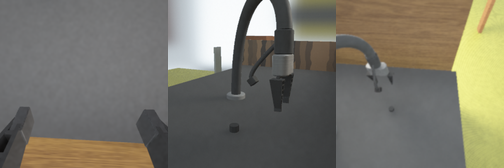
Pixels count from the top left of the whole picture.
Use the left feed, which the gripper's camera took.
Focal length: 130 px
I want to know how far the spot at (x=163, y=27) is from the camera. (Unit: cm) About 14.2 cm
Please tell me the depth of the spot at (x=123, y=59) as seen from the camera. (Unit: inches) About 6.5 in
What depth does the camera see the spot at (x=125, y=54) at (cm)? About 16.1 cm
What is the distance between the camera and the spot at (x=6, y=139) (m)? About 0.078 m
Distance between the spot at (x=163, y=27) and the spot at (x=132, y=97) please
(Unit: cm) About 10.6 cm
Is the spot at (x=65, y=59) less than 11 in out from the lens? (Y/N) Y
